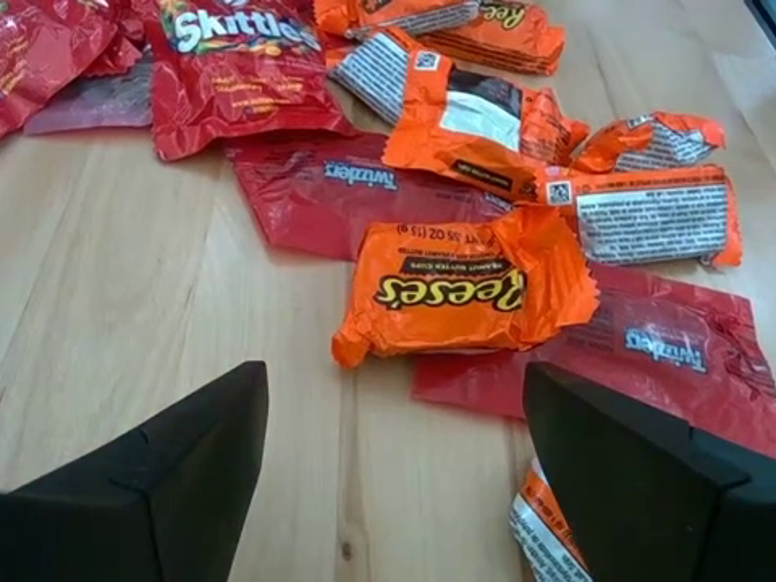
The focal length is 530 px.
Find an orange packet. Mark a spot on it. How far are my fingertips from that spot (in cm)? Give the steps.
Where the fingertips would meet: at (405, 387), depth ≈ 11.0 cm
Orange packet: at (461, 285), depth ≈ 15.4 cm
Ahead = object depth - fingertip depth = 15.4 - 11.0 = 4.4 cm
Right of the fingertips ≈ 2.1 cm
Down from the fingertips ≈ -2.2 cm
Distance = √(ahead² + right² + down²) = √(4.4² + 2.1² + (-2.2)²) = 5.3 cm
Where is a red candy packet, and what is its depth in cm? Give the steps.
Position in the image: (322, 188)
Edges: (246, 196), (493, 196)
Size in the image = 493 - 246 = 247 px
Physical size ≈ 8.6 cm
Depth = focal length · physical size / size in the image = 530 · 8.6 / 247 = 18.5 cm
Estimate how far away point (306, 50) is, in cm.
20.0
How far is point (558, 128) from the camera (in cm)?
19.6
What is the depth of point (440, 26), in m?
0.227
